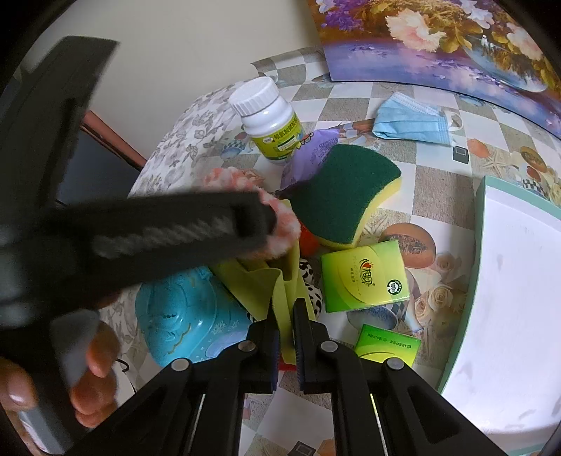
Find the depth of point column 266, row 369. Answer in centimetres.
6.9 centimetres

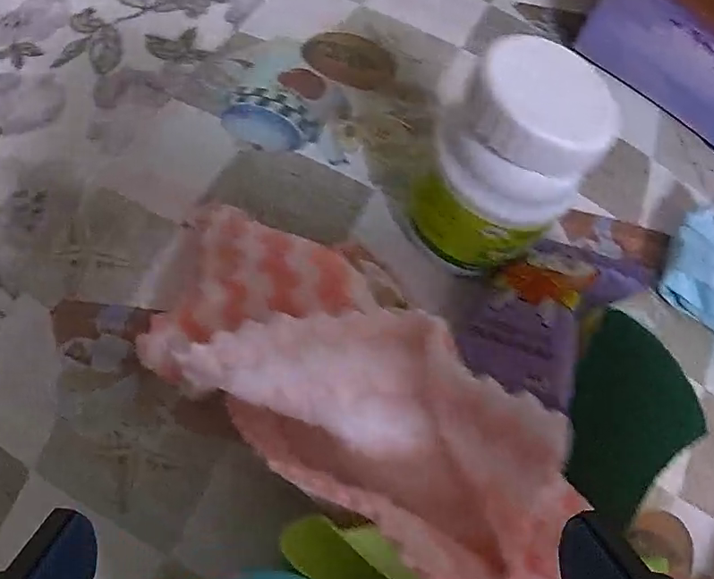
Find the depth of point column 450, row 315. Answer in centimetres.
23.7 centimetres

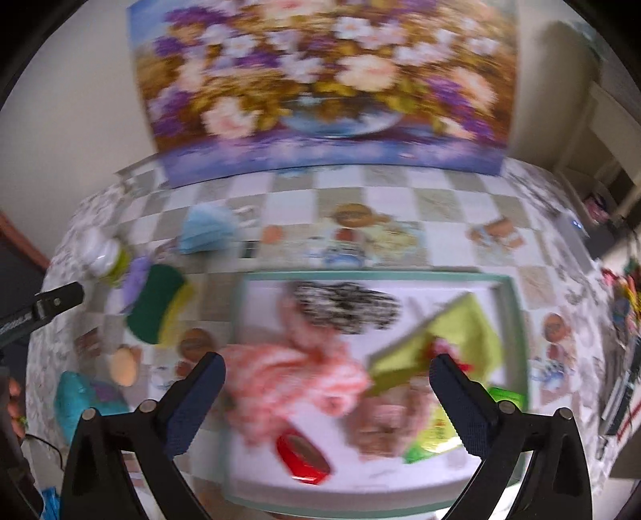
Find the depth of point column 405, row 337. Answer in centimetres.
22.7 centimetres

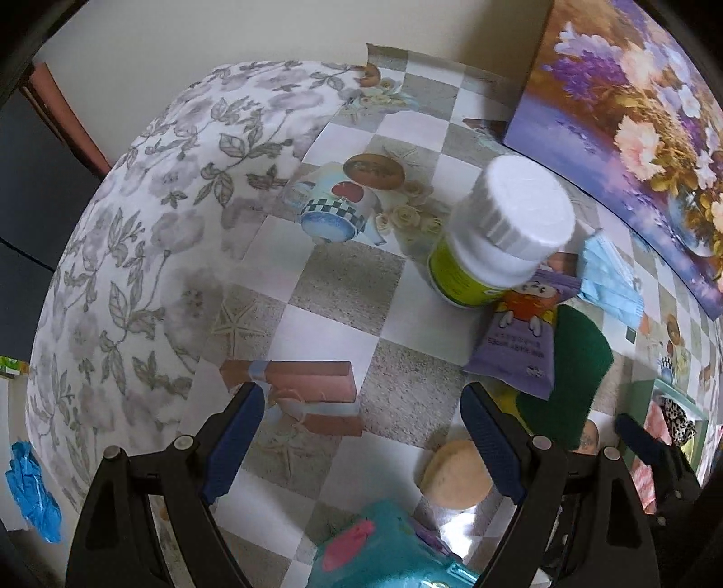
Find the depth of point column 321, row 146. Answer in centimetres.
22.6 centimetres

